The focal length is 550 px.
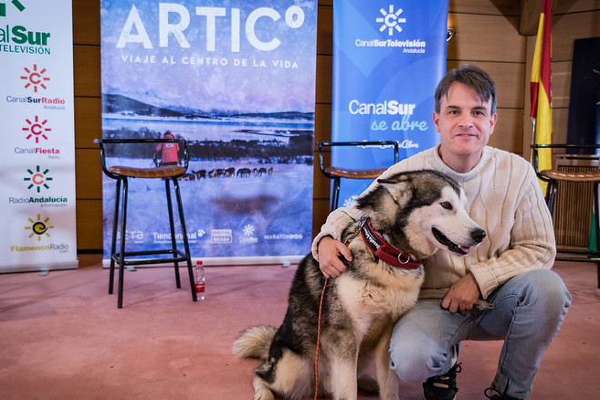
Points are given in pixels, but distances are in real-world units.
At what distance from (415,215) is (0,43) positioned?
358 centimetres

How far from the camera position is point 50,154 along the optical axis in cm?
408

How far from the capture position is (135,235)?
417cm

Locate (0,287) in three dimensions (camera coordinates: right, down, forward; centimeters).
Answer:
(-197, 57, 363)

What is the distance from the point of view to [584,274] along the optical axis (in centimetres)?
414

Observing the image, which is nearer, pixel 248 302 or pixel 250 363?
pixel 250 363

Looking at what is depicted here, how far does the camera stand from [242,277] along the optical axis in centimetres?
401

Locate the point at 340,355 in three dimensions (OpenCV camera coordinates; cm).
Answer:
(12, 46, 161)

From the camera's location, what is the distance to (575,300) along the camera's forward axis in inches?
133

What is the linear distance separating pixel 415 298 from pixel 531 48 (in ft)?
13.6

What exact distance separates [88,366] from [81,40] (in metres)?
3.09

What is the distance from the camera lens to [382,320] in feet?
5.55

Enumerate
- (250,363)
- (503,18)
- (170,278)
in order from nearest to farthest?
1. (250,363)
2. (170,278)
3. (503,18)

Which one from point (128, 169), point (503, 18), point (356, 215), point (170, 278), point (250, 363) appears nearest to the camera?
point (356, 215)

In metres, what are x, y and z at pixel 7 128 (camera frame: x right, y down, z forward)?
(-2.10, -0.51, 3.98)

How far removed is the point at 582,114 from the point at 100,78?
162 inches

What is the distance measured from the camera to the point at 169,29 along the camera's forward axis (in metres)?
4.16

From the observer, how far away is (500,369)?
6.02ft

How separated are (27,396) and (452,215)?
63.8 inches

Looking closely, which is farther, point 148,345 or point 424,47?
point 424,47

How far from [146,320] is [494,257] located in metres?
1.91

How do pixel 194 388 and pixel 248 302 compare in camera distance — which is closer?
pixel 194 388

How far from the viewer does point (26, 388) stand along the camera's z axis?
2057 mm
